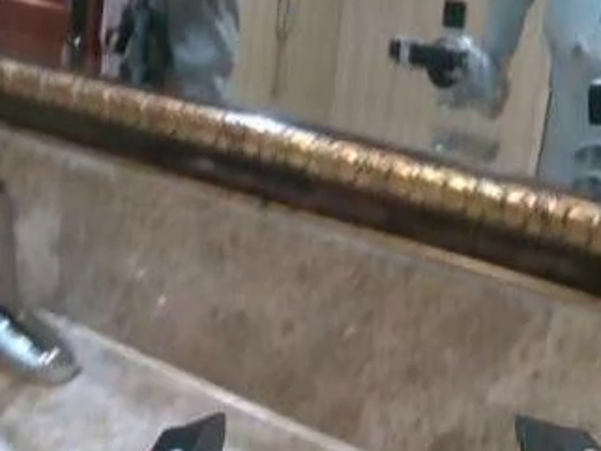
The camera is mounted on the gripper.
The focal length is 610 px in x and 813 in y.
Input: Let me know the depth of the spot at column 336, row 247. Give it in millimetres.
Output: 457 millimetres
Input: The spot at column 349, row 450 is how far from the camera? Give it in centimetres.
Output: 46.7 centimetres
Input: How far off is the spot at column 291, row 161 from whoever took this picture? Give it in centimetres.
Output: 46.0 centimetres
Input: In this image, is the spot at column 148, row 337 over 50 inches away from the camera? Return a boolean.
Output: false
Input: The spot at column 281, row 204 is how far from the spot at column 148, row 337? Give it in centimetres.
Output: 16.4 centimetres
